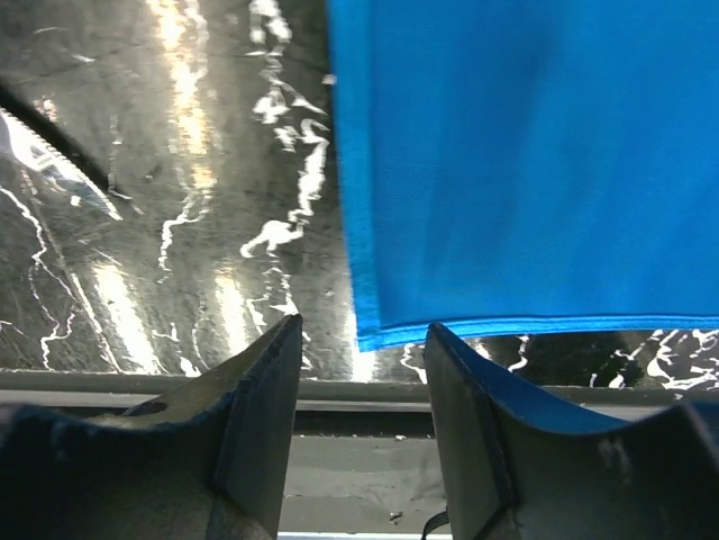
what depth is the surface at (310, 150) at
The surface at (310, 150) sits about 12.6 centimetres away.
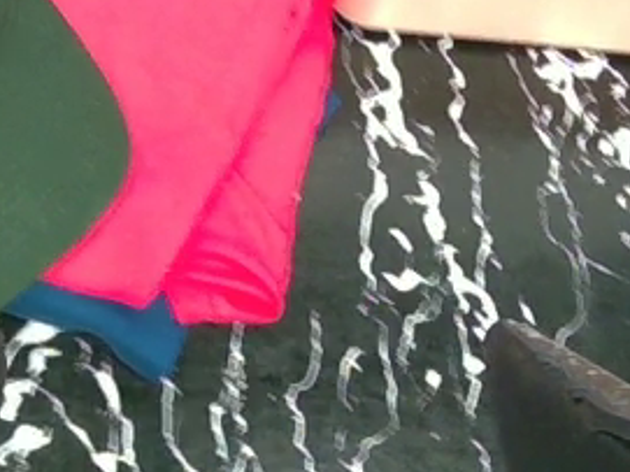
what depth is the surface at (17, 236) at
The surface at (17, 236) sits about 35.4 centimetres away.
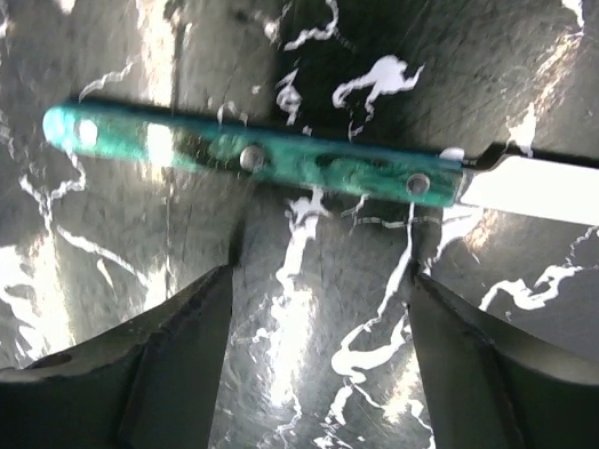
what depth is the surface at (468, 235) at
The surface at (468, 235) sits about 13.9 centimetres away.
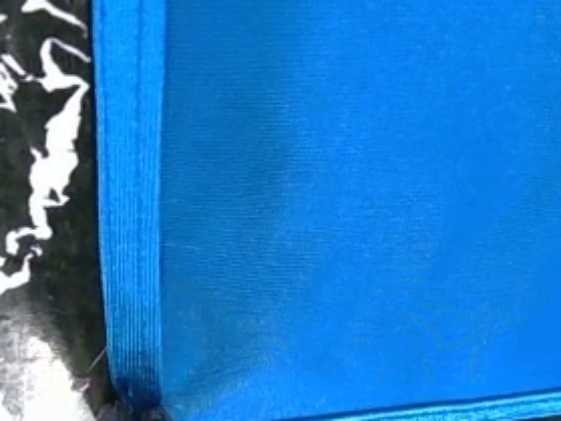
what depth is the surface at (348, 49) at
The surface at (348, 49) sits about 11.3 centimetres away.
